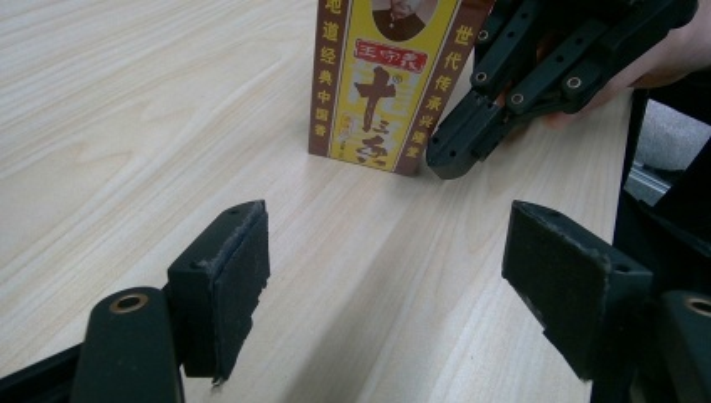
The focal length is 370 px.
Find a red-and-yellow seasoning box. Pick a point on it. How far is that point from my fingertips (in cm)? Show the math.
Where the fingertips would meet: at (386, 225), depth ≈ 11.4 cm
Red-and-yellow seasoning box: at (393, 44), depth ≈ 14.5 cm
Ahead = object depth - fingertip depth = 14.5 - 11.4 = 3.1 cm
Right of the fingertips ≈ 0.5 cm
Down from the fingertips ≈ -7.0 cm
Straight-line distance = √(ahead² + right² + down²) = √(3.1² + 0.5² + (-7.0)²) = 7.7 cm
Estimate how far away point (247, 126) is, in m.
0.20
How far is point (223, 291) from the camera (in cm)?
6.9
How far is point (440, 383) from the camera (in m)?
0.14
